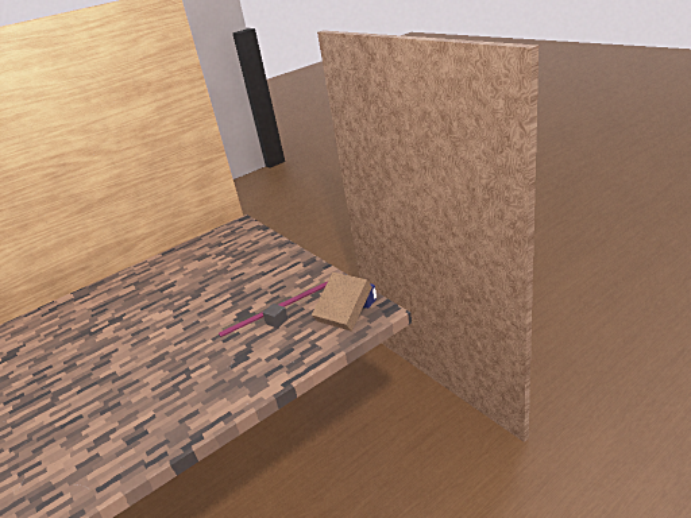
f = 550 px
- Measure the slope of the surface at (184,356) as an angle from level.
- About 0 deg.
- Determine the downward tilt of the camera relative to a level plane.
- About 31 deg.
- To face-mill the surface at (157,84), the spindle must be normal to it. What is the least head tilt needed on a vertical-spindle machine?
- About 90 deg.
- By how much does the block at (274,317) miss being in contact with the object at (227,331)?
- About 1.4 cm.
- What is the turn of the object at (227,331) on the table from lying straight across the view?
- About 32 deg.
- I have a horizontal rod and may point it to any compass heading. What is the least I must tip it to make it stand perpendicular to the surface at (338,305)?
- About 64 deg.
